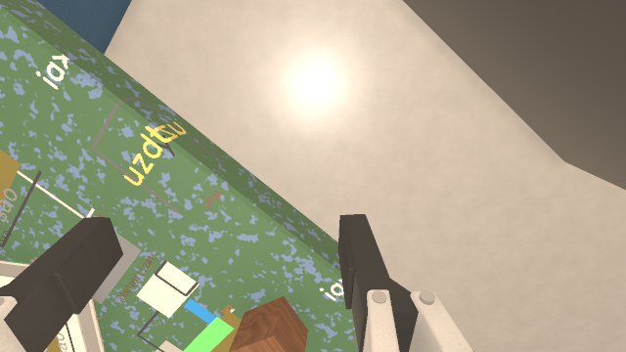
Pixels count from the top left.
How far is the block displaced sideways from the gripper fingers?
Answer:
right 18 millimetres
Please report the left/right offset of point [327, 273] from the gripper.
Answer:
right 46 millimetres
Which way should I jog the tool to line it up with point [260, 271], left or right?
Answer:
right
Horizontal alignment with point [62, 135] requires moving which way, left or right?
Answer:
left
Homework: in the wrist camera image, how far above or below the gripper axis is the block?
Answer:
down 47 millimetres
